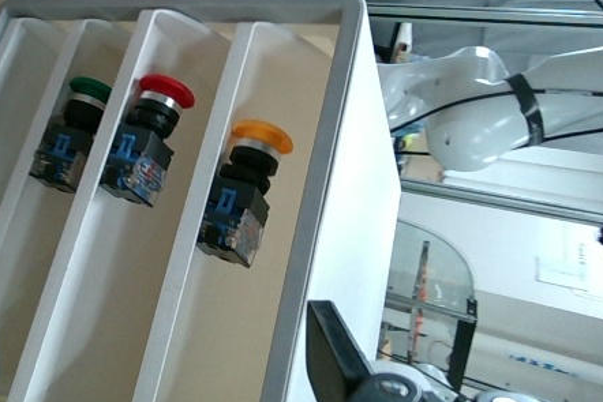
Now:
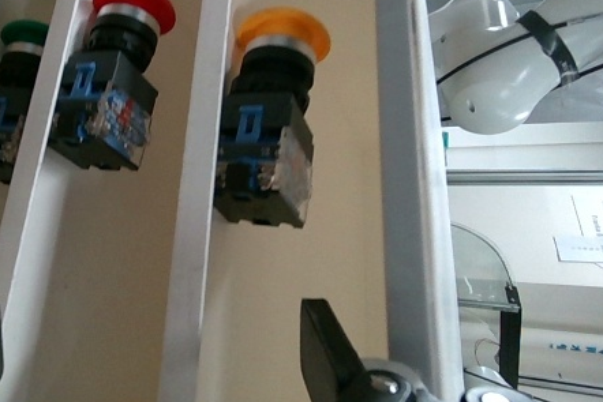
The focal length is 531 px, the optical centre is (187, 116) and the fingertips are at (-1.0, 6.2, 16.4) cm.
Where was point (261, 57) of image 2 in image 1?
[243, 155]
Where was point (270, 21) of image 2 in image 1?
[255, 127]
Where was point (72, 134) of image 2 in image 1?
[114, 182]
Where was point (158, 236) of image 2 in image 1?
[160, 251]
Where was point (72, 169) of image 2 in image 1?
[110, 200]
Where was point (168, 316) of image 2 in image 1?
[156, 313]
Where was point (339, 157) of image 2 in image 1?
[282, 223]
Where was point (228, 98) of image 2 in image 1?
[217, 178]
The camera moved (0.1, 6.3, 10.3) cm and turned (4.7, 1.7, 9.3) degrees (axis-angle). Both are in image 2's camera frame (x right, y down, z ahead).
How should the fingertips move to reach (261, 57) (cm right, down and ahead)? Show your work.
Same point in image 1: (243, 155)
Lens distortion: small
Without the rotation = (243, 155) rotated by (-4.7, -1.7, -9.3) degrees = (237, 190)
Shift in y = 190 − 57 = 133 px
Pixels from centre = 190 − 116 = 74 px
Depth = (focal length × move down − pixels from centre × move ahead) ÷ shift = (531 × 6.3 − 74 × 10.3) ÷ 133 = (3345.3 − 762.2) ÷ 133 = 2583.1 ÷ 133 = 19.4 cm
Right of the camera = (x − centre x) × depth ÷ focal length = (261 − 187) × 19.4 ÷ 531 = 2.7 cm
Down from the camera = (y − centre y) × depth ÷ focal length = (57 − 116) × 19.4 ÷ 531 = -2.2 cm
From the fingertips = (right, down, depth) − fingertips = (2.7, -2.2, 19.4) − (-1.0, 6.2, 16.4) = (3.7, -8.4, 3.0) cm
Is that point where the fingertips would close? no
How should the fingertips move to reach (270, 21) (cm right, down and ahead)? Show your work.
Same point in image 1: (255, 127)
Lens distortion: small
Without the rotation = (255, 127) rotated by (-4.7, -1.7, -9.3) degrees = (244, 161)
Shift in y = 161 − 21 = 140 px
Pixels from centre = 161 − 116 = 45 px
Depth = (focal length × move down − pixels from centre × move ahead) ÷ shift = (531 × 6.3 − 45 × 10.3) ÷ 140 = (3345.3 − 463.5) ÷ 140 = 2881.8 ÷ 140 = 20.6 cm
Right of the camera = (x − centre x) × depth ÷ focal length = (270 − 187) × 20.6 ÷ 531 = 3.2 cm
Down from the camera = (y − centre y) × depth ÷ focal length = (21 − 116) × 20.6 ÷ 531 = -3.7 cm
From the fingertips = (right, down, depth) − fingertips = (3.2, -3.7, 20.6) − (-1.0, 6.2, 16.4) = (4.2, -9.9, 4.2) cm
Is that point where the fingertips would close? no
